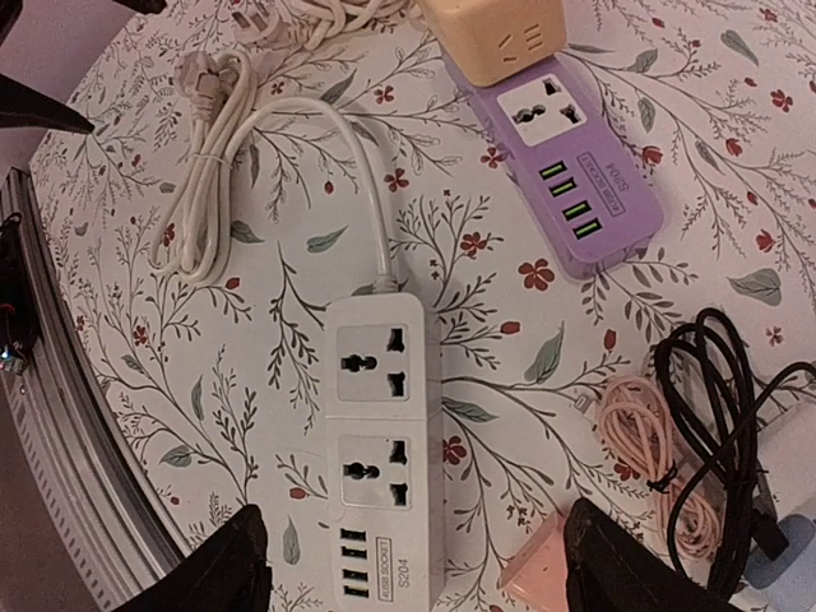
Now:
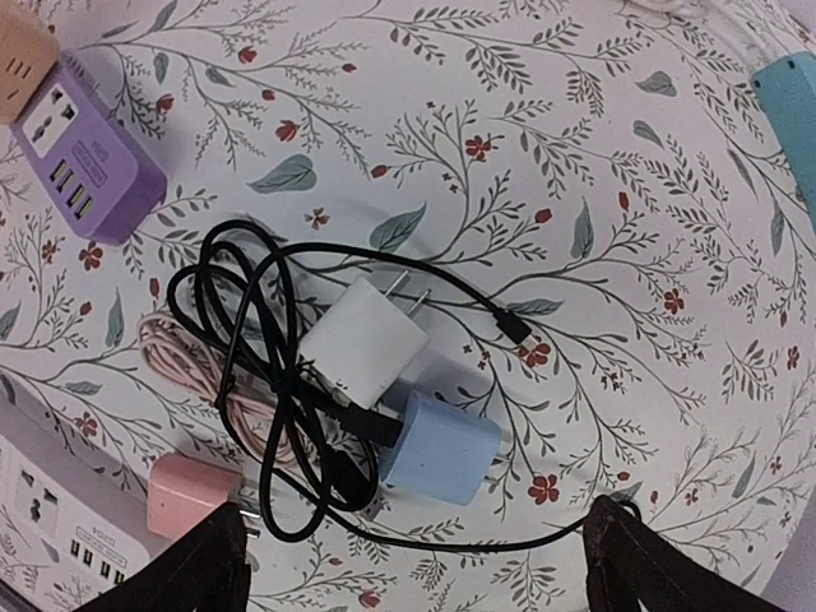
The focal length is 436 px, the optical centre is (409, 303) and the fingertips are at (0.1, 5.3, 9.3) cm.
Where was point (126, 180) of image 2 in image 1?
[651, 226]
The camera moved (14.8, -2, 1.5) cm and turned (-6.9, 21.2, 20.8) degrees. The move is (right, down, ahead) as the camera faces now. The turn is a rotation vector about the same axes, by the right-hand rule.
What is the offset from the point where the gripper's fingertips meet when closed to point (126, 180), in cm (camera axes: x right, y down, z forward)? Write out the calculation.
Match in image 1: (651, 226)
Lens distortion: too large to triangulate
Estimated depth: about 16.8 cm
Right of the camera: about -13.2 cm
Down from the camera: about -5.7 cm
Offset = (right, down, depth) - fingertips = (-13.2, -5.7, 16.8) - (0.1, 5.3, 9.3) = (-13.3, -11.0, 7.5) cm
Between the fingers? no
